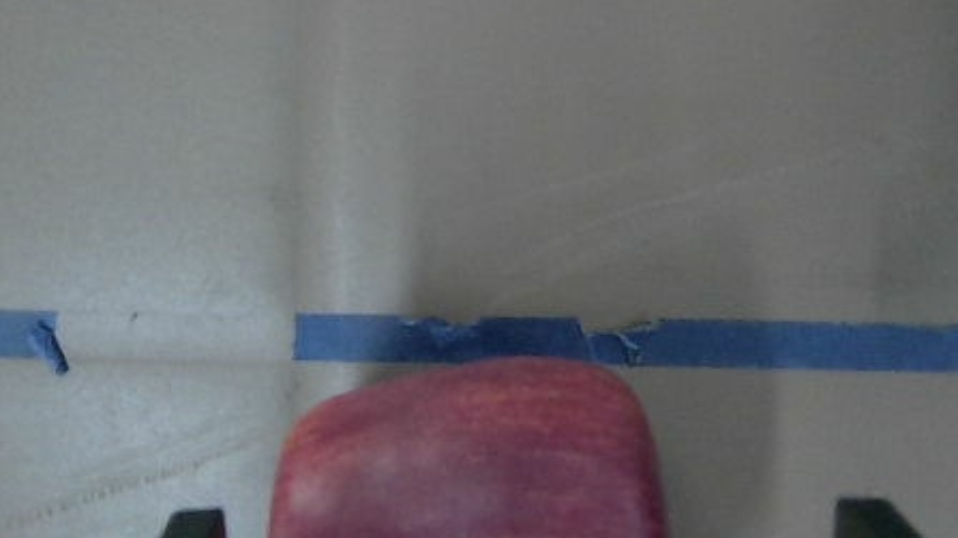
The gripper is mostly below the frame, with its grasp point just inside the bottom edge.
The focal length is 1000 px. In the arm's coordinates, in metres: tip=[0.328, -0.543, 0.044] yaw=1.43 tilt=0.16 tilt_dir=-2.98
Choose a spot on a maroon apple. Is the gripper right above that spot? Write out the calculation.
Maroon apple: pixel (468, 519)
Spot straight below the gripper: (523, 526)
Gap right in the picture ≈ -0.009 m
Gap up in the picture ≈ 0.004 m
Picture right, in the arm's axes = (cos(yaw), sin(yaw)) = (cos(1.43), sin(1.43)) = (0.140, 0.990)
Picture up, in the arm's axes = (-sin(yaw), cos(yaw)) = (-0.990, 0.140)
Move = gap right × picture right + gap up × picture up = -0.009 × (0.140, 0.990) + 0.004 × (-0.990, 0.140) = (-0.005, -0.008) m
New position = tip + move = (0.328, -0.543) + (-0.005, -0.008) = (0.323, -0.551) m
Length of the move = √((-0.005)² + (-0.008)²) = 0.009 m
Lined up (within 0.02 m)? 0.009 < 0.02, so yes
